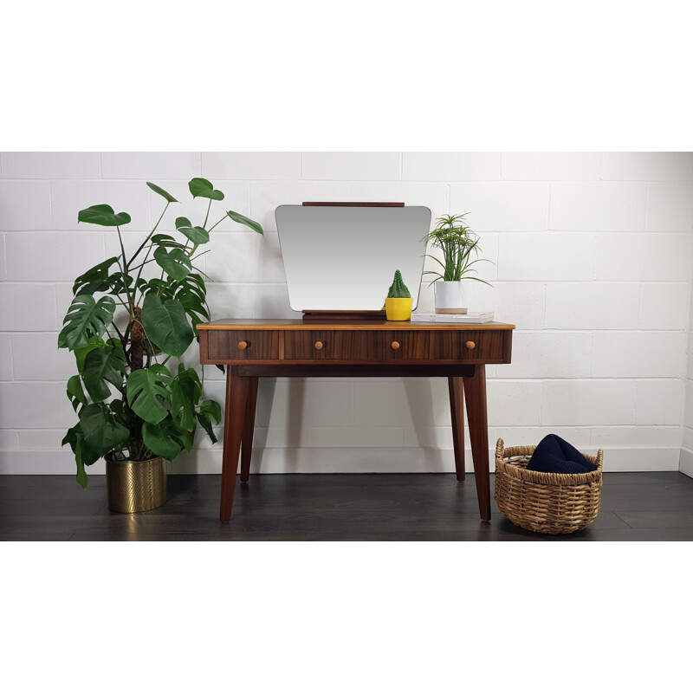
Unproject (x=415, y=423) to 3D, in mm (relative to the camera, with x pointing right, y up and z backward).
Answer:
(328, -366, -2807)

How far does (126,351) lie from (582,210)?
211 cm

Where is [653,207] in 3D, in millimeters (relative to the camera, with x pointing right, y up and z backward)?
(1429, 647, -2738)

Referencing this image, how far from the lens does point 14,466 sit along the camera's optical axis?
2758mm

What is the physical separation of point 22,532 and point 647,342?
9.09 feet

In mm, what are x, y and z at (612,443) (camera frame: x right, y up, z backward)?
(1282, -466, -2842)

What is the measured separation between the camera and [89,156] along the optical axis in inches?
104

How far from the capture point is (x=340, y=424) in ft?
9.18

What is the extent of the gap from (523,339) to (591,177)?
804mm

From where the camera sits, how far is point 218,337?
2.10 meters

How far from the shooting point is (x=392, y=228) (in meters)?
2.61

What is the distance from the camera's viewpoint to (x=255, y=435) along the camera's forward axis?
2.79 metres

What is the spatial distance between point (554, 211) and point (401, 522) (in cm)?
158

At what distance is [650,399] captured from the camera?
283 centimetres

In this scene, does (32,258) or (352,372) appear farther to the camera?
(32,258)

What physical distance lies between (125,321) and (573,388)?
212cm

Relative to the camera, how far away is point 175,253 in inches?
83.0

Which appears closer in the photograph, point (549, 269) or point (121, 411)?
point (121, 411)

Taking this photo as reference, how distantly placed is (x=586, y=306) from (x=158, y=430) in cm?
198

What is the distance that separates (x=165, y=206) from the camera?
8.66 feet

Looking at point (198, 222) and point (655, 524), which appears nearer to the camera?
point (655, 524)
